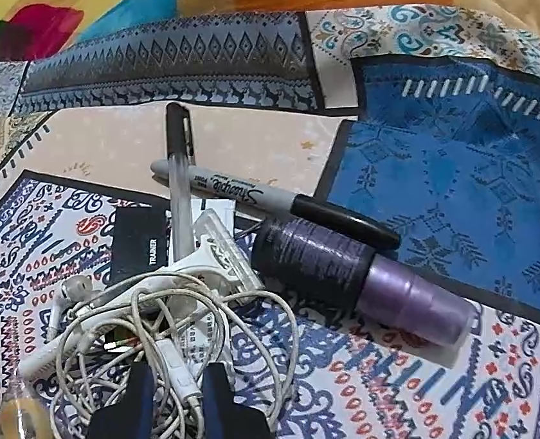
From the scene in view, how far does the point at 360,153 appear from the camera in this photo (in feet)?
0.686

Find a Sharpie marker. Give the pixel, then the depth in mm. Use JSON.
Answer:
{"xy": [247, 191], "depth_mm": 183}

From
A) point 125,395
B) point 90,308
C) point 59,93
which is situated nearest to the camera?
point 125,395

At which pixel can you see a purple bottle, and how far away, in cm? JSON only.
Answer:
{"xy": [363, 272], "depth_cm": 13.8}

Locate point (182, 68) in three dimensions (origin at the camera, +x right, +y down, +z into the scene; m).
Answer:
(-0.070, -0.136, 0.331)

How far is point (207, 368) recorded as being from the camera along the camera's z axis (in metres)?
0.110

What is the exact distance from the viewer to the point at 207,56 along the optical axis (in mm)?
318

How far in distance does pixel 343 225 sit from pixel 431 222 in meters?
0.047

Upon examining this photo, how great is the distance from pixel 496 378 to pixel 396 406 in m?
0.045

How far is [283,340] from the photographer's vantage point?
14.5 centimetres

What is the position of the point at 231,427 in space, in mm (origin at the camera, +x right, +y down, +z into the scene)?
(-7, 48, 84)

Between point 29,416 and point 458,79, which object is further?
point 458,79

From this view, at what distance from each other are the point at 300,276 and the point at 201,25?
259 millimetres

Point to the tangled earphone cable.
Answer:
(164, 342)

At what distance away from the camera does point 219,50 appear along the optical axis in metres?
0.312

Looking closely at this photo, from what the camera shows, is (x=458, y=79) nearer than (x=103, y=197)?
No

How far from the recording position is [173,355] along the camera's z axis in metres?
0.128

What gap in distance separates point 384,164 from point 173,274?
4.91 inches

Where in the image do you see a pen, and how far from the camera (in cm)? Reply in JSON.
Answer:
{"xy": [180, 175], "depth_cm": 18.4}

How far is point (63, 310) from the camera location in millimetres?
153

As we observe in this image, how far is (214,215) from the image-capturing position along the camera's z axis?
171mm

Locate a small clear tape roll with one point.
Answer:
(20, 424)
